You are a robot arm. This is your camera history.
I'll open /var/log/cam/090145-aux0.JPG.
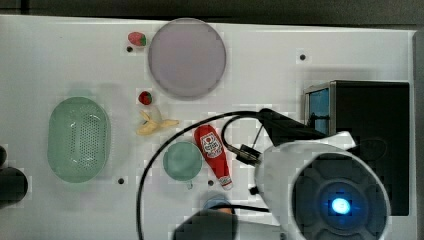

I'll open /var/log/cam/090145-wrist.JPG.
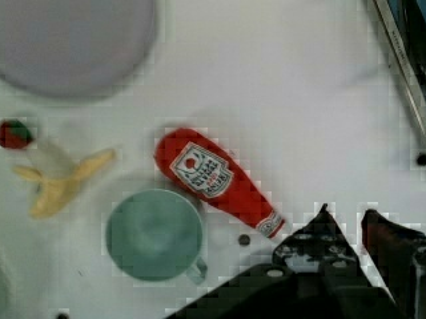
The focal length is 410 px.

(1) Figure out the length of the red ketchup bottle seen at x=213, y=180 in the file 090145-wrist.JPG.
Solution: Approximately 0.166 m
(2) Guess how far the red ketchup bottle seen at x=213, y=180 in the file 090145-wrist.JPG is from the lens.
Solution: Approximately 0.443 m
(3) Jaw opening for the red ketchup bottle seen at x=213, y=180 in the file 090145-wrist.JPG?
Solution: Approximately 0.052 m
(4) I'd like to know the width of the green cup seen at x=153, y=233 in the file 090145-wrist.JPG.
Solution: Approximately 0.104 m
